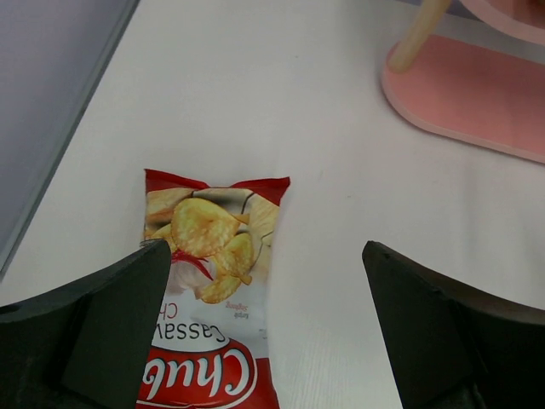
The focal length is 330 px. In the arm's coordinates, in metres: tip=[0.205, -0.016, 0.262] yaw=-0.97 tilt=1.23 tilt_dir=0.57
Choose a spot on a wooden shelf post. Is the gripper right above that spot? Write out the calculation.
Wooden shelf post: at (417, 34)
Where the gripper would land: (250, 296)
Offset right in the picture ≈ 0.206 m
Offset up in the picture ≈ 0.335 m
Picture right, in the arm's axes = (cos(yaw), sin(yaw)) = (cos(-0.97), sin(-0.97)) = (0.565, -0.825)
Picture up, in the arm's axes = (-sin(yaw), cos(yaw)) = (0.825, 0.565)
Move = offset right * picture right + offset up * picture up = 0.206 * (0.565, -0.825) + 0.335 * (0.825, 0.565) = (0.393, 0.019) m
Target = tip + move = (0.205, -0.016) + (0.393, 0.019) = (0.598, 0.003) m
Length of the move = sqrt(0.393^2 + 0.019^2) = 0.393 m
Lined up (within 0.02 m)? 0.393 >= 0.02, so no
